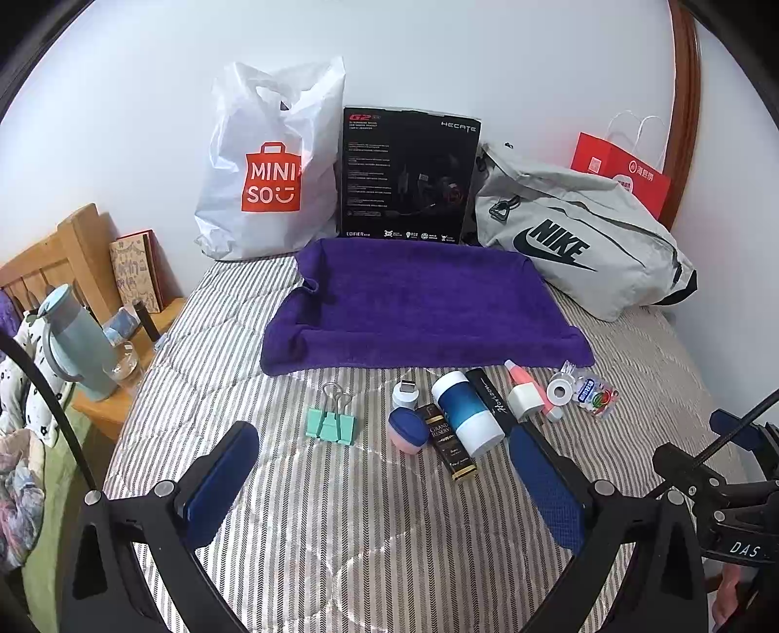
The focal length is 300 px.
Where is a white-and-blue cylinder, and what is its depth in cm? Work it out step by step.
Location: (464, 412)
Endpoints: (449, 424), (483, 402)
Span in pixels = √((483 − 449)² + (424 − 402)²) = 40 px
True span ≈ 3.5 cm
Depth = focal length × true span / span in pixels = 300 × 3.5 / 40 = 26.2 cm
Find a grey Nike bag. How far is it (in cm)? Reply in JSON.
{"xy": [579, 233], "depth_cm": 36.5}
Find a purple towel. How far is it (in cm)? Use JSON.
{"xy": [418, 302], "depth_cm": 38.5}
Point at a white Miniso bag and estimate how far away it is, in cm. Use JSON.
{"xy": [268, 165], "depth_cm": 33.4}
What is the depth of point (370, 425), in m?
0.264
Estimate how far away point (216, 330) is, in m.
0.337
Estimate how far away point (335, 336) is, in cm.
28.9
